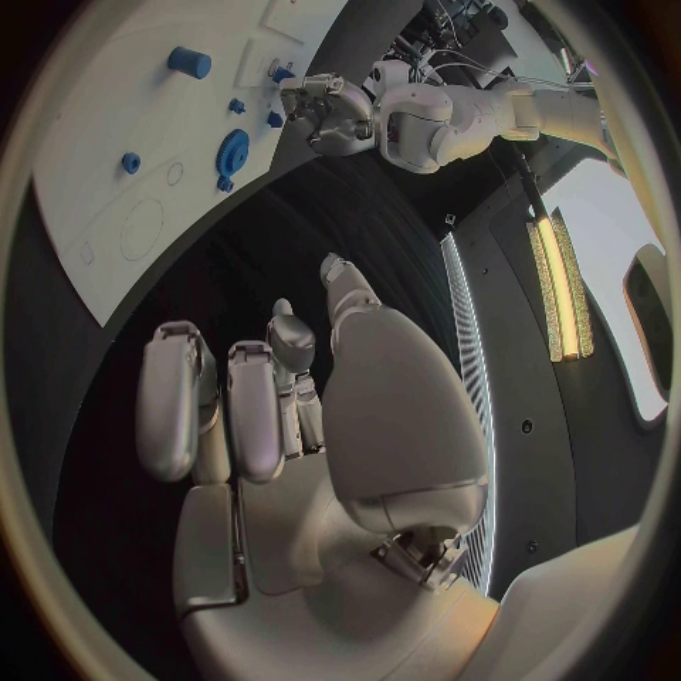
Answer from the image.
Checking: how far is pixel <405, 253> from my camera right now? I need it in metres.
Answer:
1.52 m
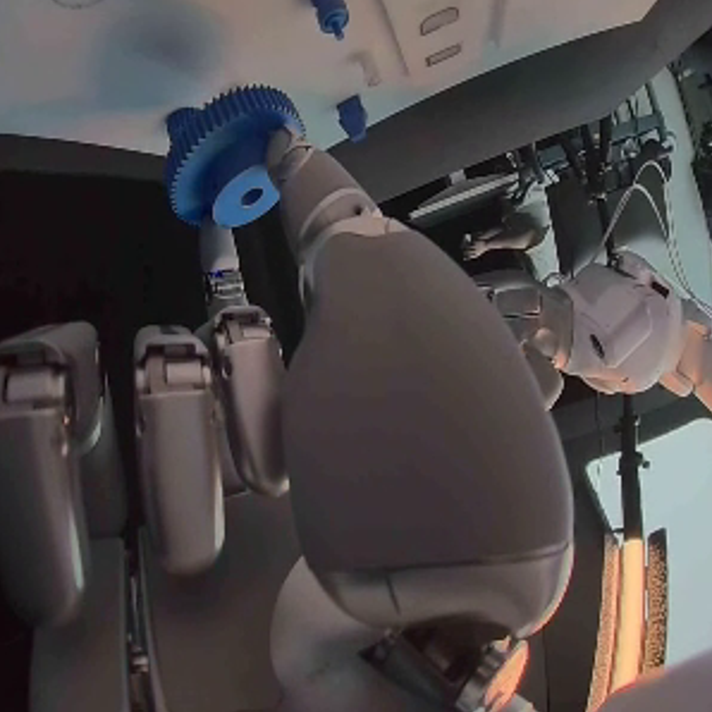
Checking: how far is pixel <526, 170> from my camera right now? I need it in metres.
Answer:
1.24 m
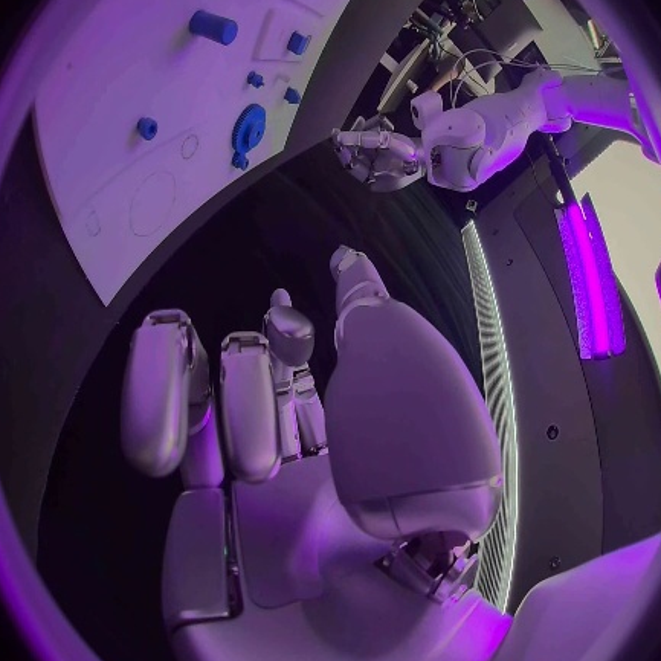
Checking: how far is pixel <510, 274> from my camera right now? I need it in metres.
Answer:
1.55 m
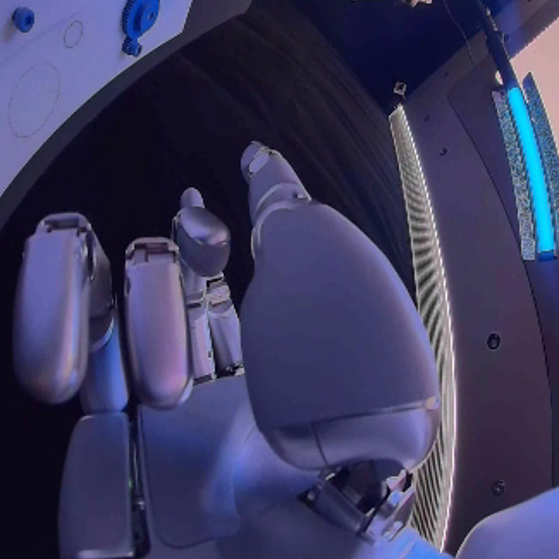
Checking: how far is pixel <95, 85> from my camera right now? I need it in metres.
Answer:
0.18 m
